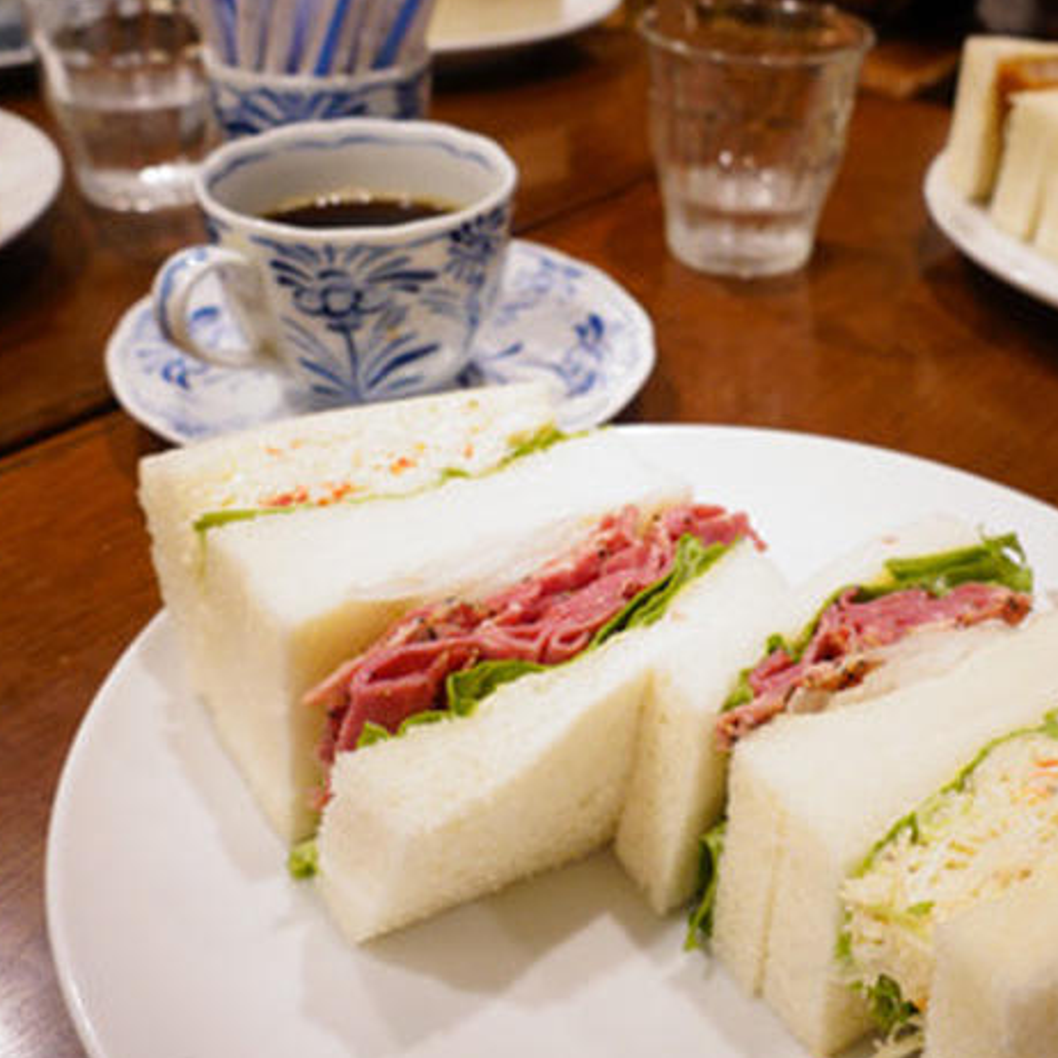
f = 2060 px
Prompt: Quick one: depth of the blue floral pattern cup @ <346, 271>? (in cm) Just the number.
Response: 50.6

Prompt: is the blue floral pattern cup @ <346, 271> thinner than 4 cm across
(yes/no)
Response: No

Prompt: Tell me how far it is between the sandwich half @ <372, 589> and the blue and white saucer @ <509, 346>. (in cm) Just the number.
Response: 16.0

